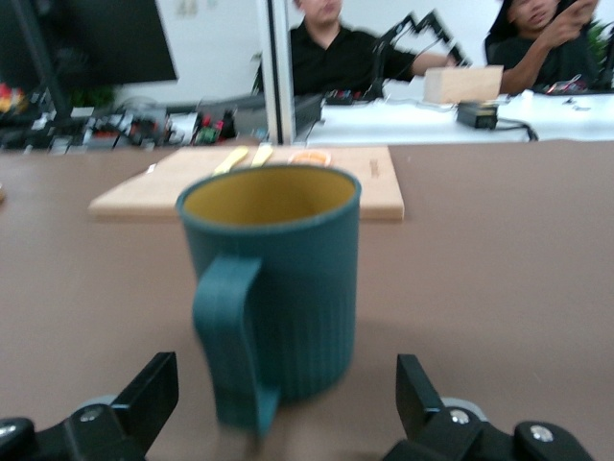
To aim at the mug @ (279, 287), where should the TCP go, across and up or down?
1: 0.1 centimeters to the left / 4.4 centimeters down
2: 0.1 centimeters to the left / 4.4 centimeters up
2
